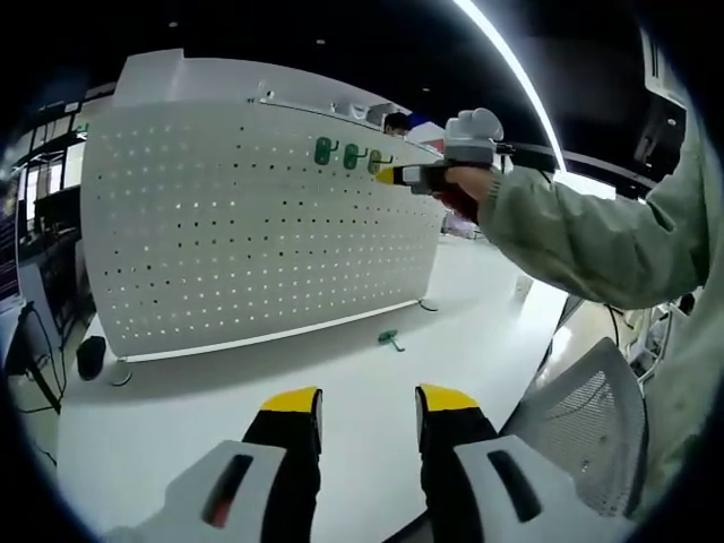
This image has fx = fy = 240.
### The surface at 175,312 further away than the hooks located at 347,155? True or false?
false

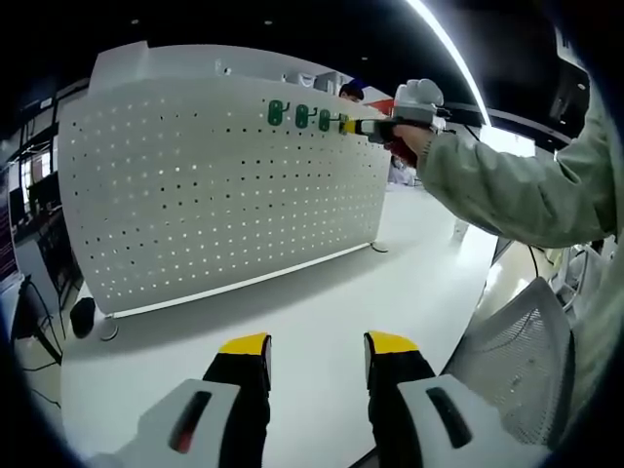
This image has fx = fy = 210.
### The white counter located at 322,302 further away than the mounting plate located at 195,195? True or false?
true

